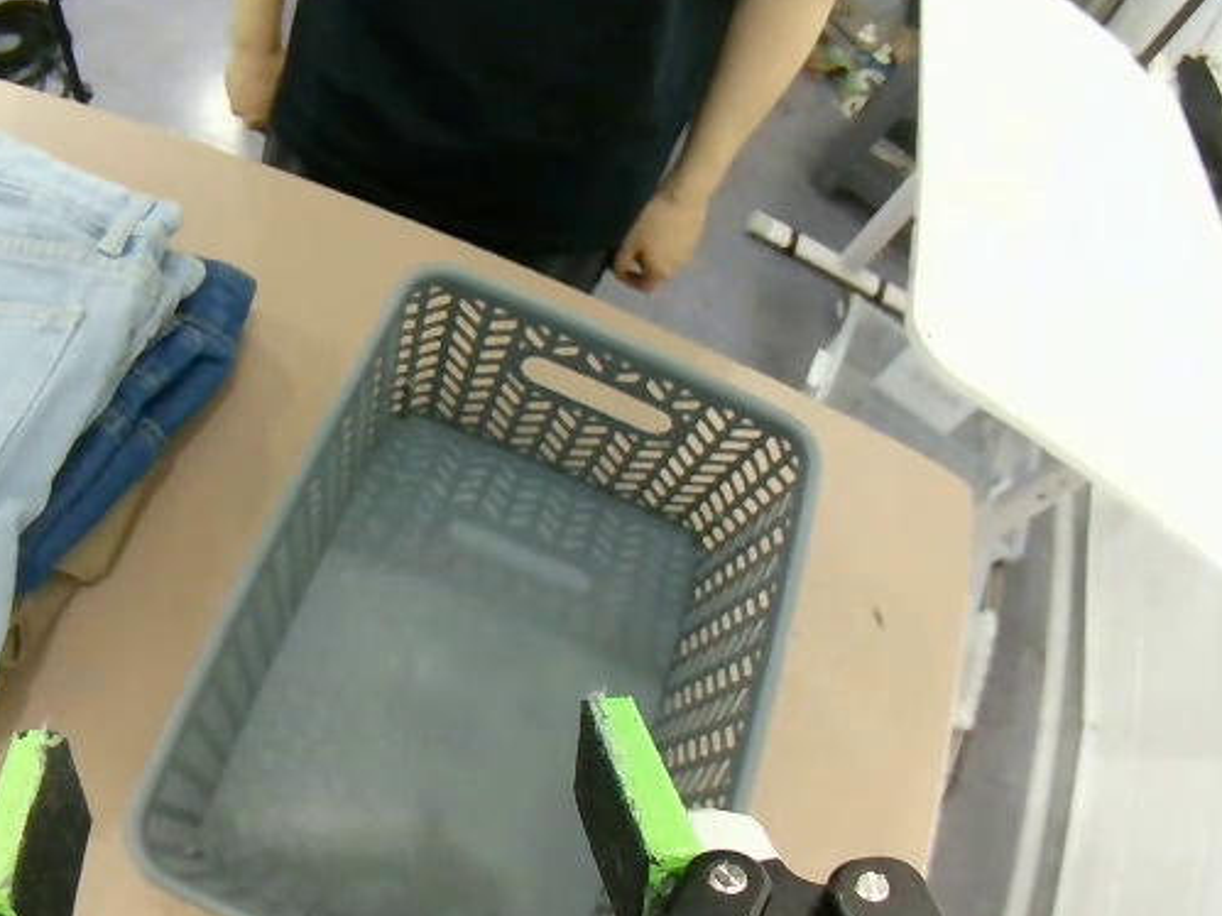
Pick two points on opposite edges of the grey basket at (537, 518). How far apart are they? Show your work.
Physical span ≈ 21.9 cm
Edges: (258, 555), (754, 773)
Apparent span = sqrt((754 - 258)^2 + (773 - 555)^2) = 542 px
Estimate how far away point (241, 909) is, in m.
0.284
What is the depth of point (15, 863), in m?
0.084
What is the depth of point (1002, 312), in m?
0.708
